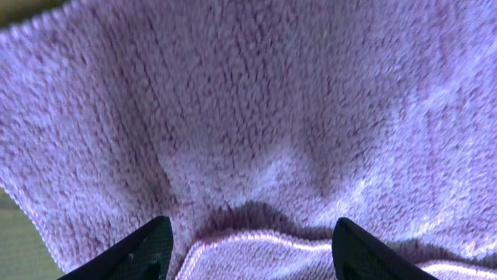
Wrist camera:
What planar nudge makes the fingers point straight at the purple cloth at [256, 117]? Roughly is fine.
Answer: right 0 centimeters and up 4 centimeters
